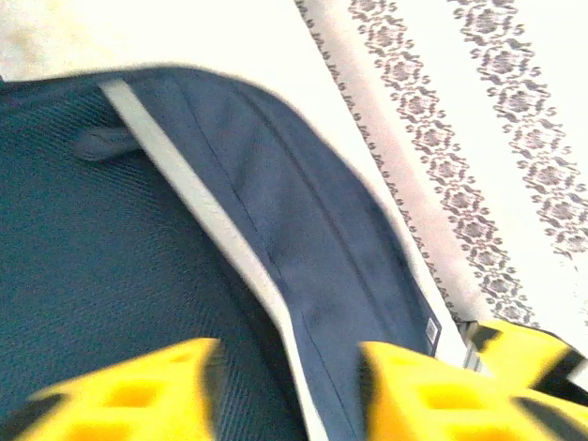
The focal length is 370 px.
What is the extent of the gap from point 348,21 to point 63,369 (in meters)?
0.62

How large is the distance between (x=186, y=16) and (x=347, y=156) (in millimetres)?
284

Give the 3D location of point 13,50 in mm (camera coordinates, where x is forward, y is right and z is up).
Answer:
(281, -219, 133)

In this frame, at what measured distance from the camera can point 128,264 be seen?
23.7cm

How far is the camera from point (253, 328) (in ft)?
0.93

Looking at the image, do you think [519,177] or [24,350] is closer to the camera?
[24,350]

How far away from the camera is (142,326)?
0.23 metres

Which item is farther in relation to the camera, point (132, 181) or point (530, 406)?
point (132, 181)

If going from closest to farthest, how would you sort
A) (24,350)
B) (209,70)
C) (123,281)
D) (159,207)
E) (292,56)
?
(24,350) < (123,281) < (159,207) < (209,70) < (292,56)

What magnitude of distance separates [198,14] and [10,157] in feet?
0.96

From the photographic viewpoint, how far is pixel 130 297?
23.1cm

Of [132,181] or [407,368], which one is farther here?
[132,181]

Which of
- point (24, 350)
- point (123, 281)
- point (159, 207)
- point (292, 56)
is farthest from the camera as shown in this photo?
point (292, 56)

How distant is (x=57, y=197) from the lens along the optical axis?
0.22m

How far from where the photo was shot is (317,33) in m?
0.64

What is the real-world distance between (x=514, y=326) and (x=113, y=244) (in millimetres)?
297

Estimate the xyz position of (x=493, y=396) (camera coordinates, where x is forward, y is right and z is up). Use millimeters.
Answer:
(64, 35, -31)

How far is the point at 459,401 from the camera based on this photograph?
7.1 cm

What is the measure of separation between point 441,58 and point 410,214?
274mm

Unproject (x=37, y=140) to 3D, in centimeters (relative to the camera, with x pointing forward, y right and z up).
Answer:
(22.7, -16.2, 5.1)

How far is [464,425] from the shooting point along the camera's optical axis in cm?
5.8

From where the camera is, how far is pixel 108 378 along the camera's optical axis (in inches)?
2.72

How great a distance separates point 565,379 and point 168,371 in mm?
295
